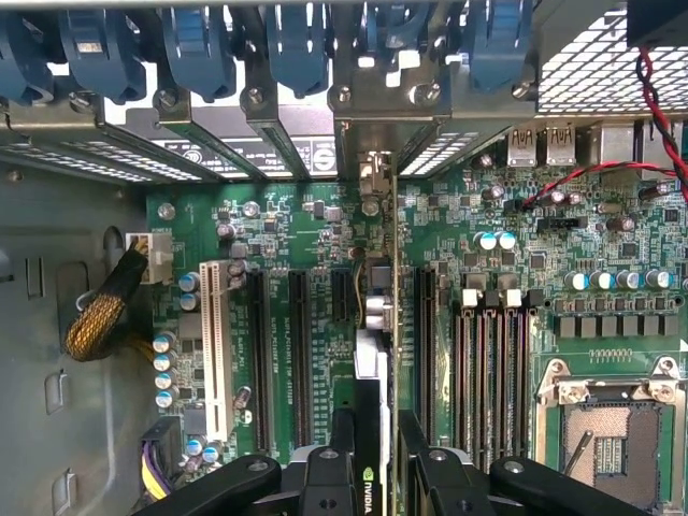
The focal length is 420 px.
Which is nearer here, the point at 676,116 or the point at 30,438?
the point at 30,438

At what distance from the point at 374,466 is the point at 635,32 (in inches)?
5.26

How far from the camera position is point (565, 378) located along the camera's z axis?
0.21 meters

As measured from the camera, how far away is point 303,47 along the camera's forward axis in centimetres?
8.2

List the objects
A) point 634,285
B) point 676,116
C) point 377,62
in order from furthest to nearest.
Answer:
point 634,285 > point 676,116 > point 377,62

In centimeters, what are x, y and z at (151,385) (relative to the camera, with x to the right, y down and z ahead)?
(-9.9, 6.3, 21.7)

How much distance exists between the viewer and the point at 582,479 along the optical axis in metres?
0.21

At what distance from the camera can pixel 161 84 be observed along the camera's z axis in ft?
0.31

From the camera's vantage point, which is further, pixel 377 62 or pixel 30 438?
pixel 30 438

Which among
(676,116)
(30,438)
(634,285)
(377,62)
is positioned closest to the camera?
(377,62)

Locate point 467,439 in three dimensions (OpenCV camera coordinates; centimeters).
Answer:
(6.3, 9.0, 21.4)

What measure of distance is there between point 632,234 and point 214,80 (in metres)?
0.21

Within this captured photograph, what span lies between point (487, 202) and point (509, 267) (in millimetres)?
34

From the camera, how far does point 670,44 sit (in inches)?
3.10

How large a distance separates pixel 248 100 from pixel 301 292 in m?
0.12

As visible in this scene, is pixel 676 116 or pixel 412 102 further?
pixel 676 116

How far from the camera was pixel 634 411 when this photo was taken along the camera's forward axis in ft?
0.70

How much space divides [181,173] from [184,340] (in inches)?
3.30

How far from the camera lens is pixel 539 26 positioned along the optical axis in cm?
9.0

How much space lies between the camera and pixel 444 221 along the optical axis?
0.685ft

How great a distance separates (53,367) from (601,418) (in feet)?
0.81

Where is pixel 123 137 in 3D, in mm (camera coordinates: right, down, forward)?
(-58, -33, 111)

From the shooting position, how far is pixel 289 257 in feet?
0.69
